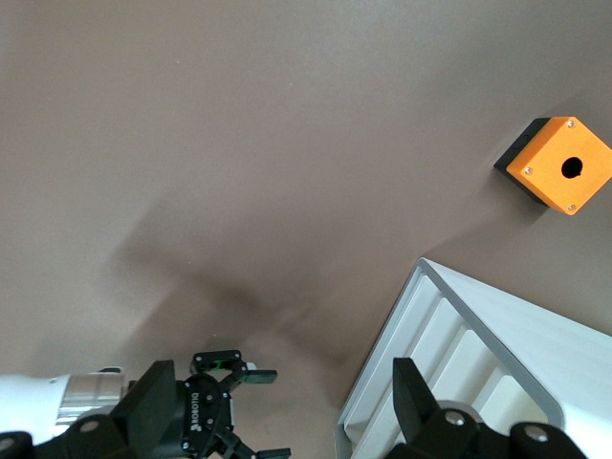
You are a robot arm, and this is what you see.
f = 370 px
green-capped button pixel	Green-capped button not found
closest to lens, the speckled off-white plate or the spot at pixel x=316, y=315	Not in view
orange box (x, y)	x=559, y=165
distance from camera to the spot at pixel x=473, y=184	444 mm
